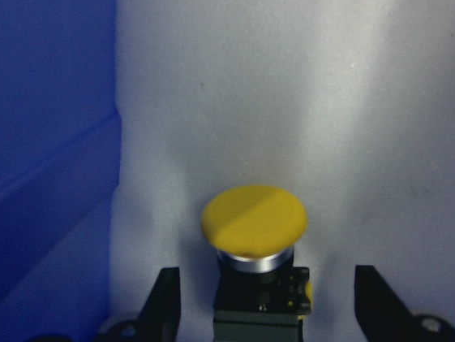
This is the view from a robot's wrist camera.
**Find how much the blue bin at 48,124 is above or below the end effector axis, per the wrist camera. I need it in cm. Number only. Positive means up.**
7.0

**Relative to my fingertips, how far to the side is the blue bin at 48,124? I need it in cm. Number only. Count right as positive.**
-6.4

